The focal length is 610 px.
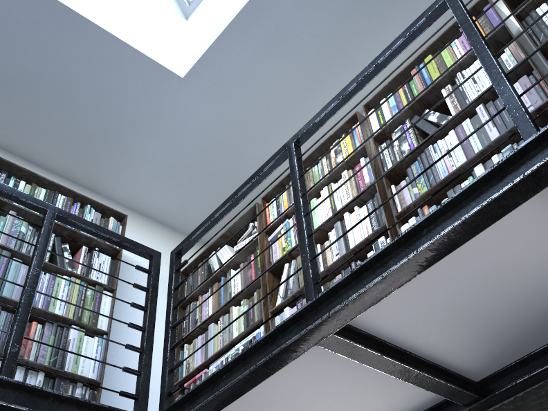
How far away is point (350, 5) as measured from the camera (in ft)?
11.1

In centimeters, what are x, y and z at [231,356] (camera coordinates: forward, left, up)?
(339, 23, -83)

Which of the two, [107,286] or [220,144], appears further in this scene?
[220,144]

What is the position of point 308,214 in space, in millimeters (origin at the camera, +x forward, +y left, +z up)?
(2205, -126, -31)

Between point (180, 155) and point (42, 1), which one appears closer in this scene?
point (42, 1)

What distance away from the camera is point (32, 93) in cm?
367

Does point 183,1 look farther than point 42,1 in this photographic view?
Yes

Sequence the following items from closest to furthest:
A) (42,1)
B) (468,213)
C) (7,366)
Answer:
(468,213)
(7,366)
(42,1)

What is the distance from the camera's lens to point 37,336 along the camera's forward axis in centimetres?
305

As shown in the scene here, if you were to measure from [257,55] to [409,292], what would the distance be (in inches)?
82.5

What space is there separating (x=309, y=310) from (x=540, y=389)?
0.88 m

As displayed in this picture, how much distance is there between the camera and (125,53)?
3511mm

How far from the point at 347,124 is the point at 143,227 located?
67.8 inches

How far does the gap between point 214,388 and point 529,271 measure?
3.72ft

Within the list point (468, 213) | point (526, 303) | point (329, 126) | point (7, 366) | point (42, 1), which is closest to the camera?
point (468, 213)

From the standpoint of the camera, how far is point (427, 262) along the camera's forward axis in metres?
1.67

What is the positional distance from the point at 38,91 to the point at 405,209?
2284mm

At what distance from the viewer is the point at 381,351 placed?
6.82 feet

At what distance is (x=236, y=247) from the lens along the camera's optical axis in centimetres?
386

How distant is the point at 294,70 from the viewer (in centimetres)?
366

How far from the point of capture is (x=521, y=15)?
2728mm

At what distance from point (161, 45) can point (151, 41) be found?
8 cm

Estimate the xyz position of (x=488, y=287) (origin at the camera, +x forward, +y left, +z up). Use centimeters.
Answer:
(190, -67, -26)
